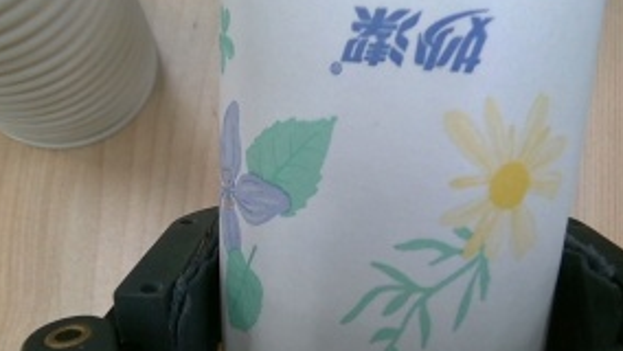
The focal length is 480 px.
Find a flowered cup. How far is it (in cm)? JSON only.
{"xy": [387, 246], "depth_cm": 6.3}
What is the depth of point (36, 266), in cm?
17.5
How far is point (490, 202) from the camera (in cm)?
6.3
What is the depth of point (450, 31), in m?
0.055
